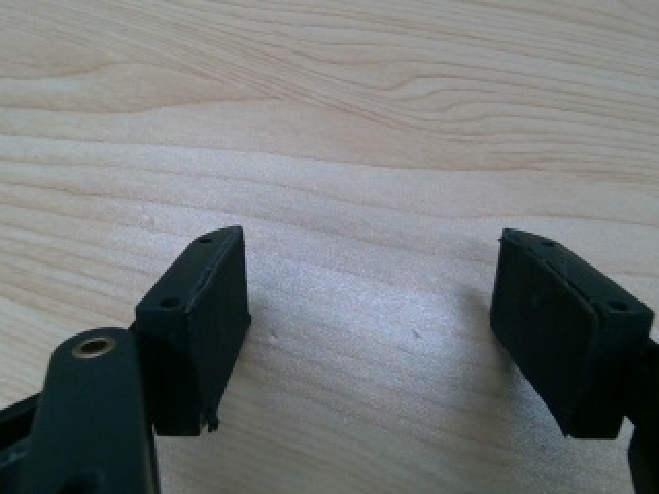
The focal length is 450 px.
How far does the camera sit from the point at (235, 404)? roughly 11.7 cm
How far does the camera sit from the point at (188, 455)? roughly 11.3 cm
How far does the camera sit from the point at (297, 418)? roughly 11.5 cm
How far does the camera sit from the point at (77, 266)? roughly 13.6 cm
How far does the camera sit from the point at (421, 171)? roughly 14.2 cm
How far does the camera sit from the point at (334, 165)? roughly 14.7 cm
